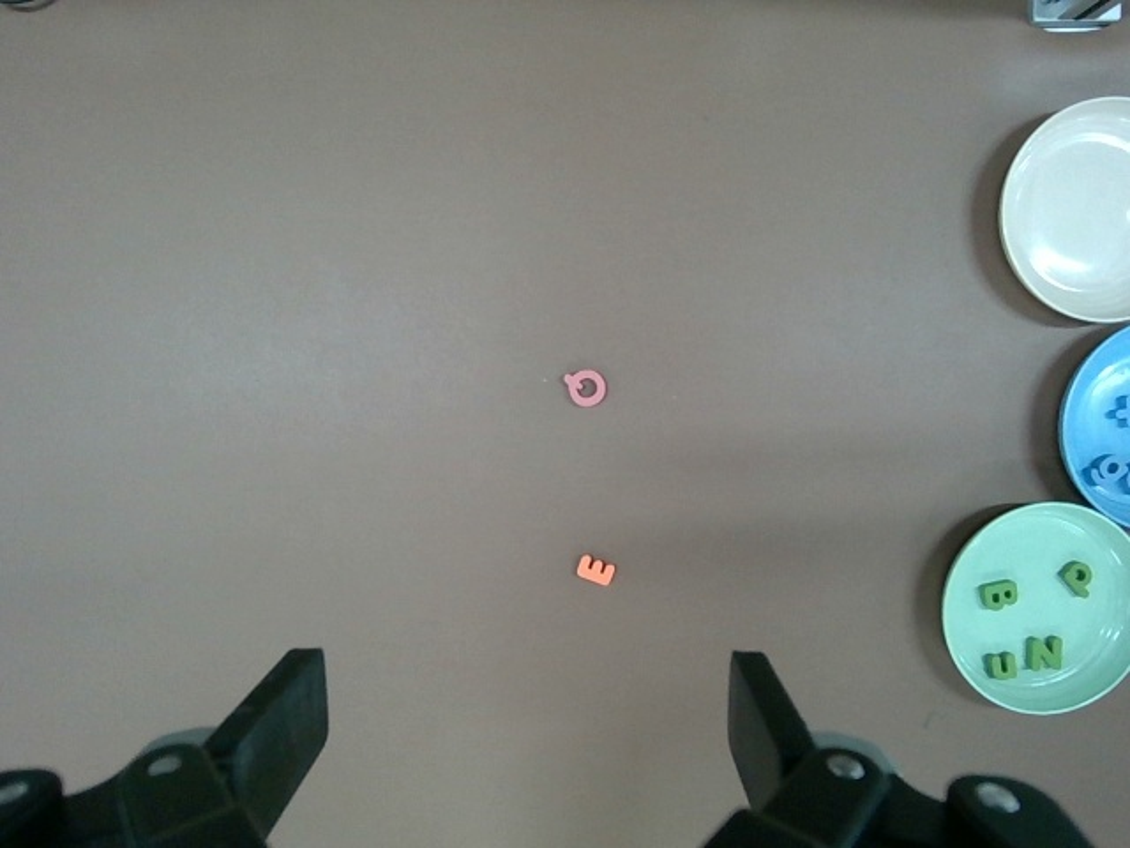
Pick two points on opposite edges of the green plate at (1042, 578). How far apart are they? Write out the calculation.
Real size ≈ 19.5 cm
Edge pixels: (1035, 504), (1035, 712)
Size in pixels = 712 − 504 = 208 px
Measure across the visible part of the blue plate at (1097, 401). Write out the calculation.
Real size ≈ 14.5 cm
Edge pixels: (1094, 348), (1094, 507)
Size in pixels = 507 − 348 = 159 px
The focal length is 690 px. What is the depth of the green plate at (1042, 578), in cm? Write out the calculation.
Distance from the camera = focal length × real size ÷ size in pixels = 690 × 19.5 ÷ 208 = 64.7 cm
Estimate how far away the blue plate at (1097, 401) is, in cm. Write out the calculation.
Distance from the camera = focal length × real size ÷ size in pixels = 690 × 14.5 ÷ 159 = 62.9 cm
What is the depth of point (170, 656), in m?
0.622
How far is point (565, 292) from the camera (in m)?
0.620
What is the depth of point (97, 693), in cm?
62.2
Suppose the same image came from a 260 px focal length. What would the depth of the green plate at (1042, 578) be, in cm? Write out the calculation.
Distance from the camera = focal length × real size ÷ size in pixels = 260 × 19.5 ÷ 208 = 24.4 cm
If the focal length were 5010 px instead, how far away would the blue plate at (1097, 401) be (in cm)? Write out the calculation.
Distance from the camera = focal length × real size ÷ size in pixels = 5010 × 14.5 ÷ 159 = 456.9 cm
